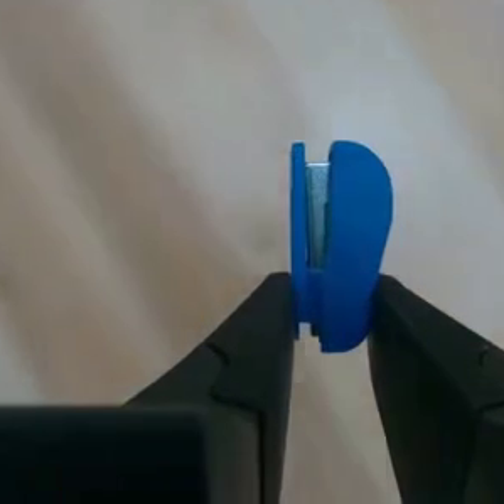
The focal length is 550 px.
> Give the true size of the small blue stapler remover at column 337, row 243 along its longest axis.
1.5 inches
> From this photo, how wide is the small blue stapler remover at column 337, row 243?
0.7 inches
